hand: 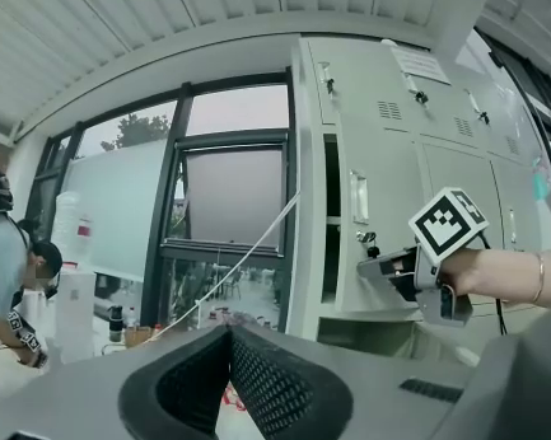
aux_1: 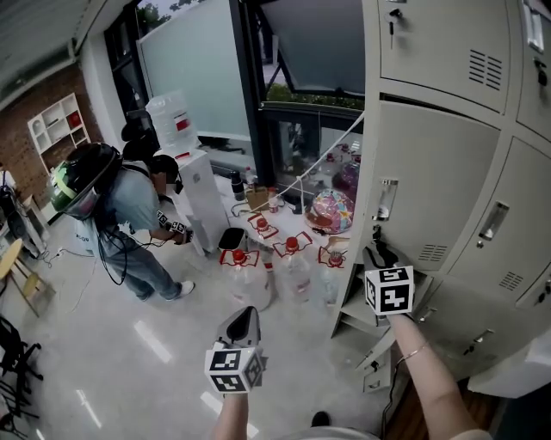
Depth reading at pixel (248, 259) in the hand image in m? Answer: 1.21
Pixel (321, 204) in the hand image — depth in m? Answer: 0.47
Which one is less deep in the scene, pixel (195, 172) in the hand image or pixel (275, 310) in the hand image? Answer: pixel (275, 310) in the hand image
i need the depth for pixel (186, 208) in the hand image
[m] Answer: 1.38
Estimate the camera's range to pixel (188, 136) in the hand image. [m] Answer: 1.40
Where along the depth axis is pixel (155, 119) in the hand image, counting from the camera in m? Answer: 1.58
